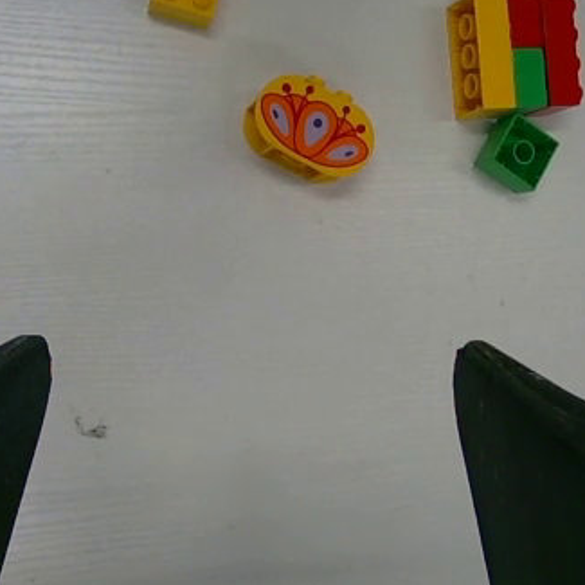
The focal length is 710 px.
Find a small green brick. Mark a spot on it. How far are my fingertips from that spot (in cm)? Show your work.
Where the fingertips would meet: pixel (245, 354), depth ≈ 14.9 cm
Small green brick: pixel (528, 60), depth ≈ 36.8 cm
Forward = object depth − fingertip depth = 36.8 − 14.9 = 21.9 cm
Right of the fingertips ≈ 14.1 cm
Down from the fingertips ≈ -12.9 cm
Total distance = √(forward² + right² + down²) = √(21.9² + 14.1² + (-12.9)²) = 29.1 cm
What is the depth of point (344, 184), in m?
0.378
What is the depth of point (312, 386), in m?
0.374
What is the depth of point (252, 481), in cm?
36.7
